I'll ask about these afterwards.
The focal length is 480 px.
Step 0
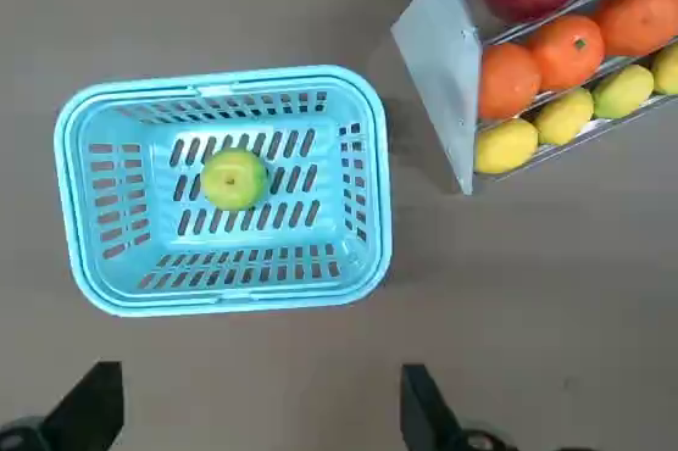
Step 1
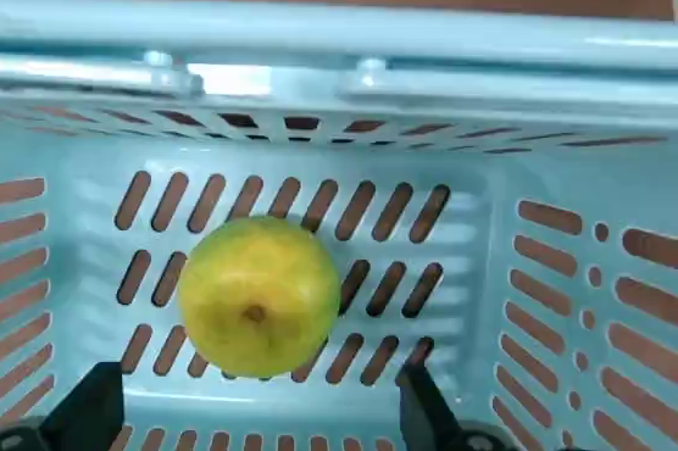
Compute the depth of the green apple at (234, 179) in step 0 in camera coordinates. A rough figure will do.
57 centimeters
